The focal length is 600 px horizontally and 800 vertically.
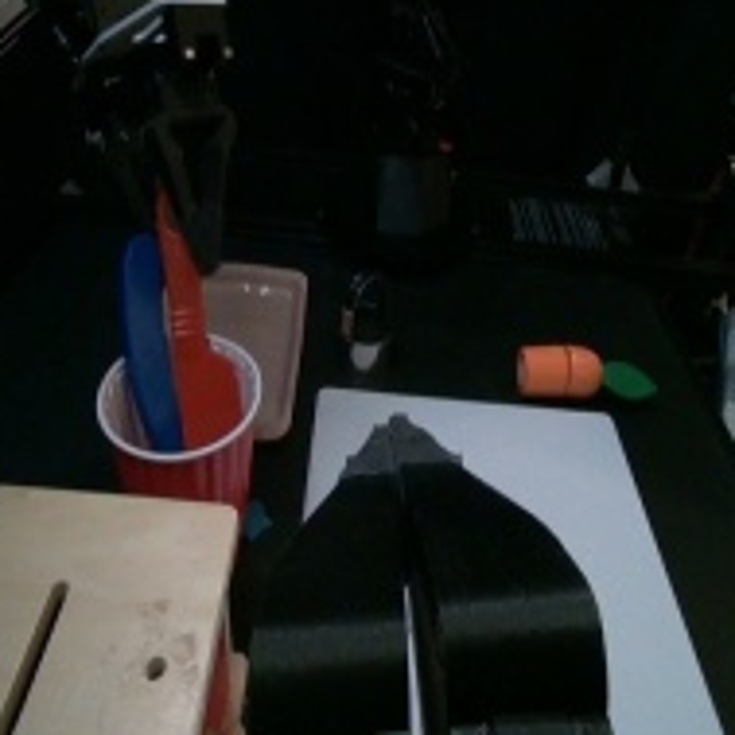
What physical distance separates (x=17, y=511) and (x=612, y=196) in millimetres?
736

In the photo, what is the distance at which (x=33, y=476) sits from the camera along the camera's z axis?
43.3cm

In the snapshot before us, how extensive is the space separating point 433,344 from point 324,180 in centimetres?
28.9

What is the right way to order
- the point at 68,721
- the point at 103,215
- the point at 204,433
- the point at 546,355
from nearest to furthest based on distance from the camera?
1. the point at 68,721
2. the point at 204,433
3. the point at 546,355
4. the point at 103,215

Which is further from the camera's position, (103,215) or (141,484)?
(103,215)

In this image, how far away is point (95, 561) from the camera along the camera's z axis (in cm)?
26.5

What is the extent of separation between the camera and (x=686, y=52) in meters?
0.77

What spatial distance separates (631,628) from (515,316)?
275 mm

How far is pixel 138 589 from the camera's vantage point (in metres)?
0.26

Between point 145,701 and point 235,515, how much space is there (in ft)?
0.26

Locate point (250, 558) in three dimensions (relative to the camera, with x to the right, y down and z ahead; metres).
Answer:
(-0.077, 0.094, 0.395)

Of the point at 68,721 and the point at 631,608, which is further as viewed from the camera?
the point at 631,608

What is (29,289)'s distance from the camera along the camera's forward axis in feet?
1.92

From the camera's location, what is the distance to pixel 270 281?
60.2 centimetres

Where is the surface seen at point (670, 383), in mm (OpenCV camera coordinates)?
(281, 11, 547)

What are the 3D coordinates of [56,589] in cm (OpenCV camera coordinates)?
(-13.3, 7.1, 25.7)

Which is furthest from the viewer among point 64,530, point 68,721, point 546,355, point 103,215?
point 103,215

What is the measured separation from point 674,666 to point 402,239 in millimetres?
411

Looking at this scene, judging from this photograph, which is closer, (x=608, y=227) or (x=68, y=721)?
(x=68, y=721)

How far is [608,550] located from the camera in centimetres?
41.7

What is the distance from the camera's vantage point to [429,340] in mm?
565

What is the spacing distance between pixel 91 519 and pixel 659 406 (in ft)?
1.50

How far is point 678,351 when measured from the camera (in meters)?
0.58
